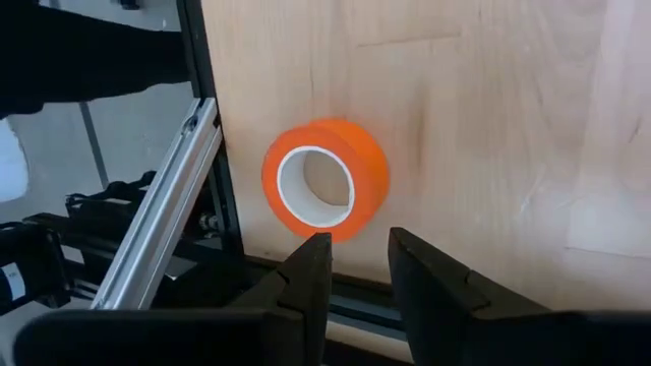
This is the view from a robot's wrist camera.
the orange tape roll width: 6 cm
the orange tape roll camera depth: 15 cm
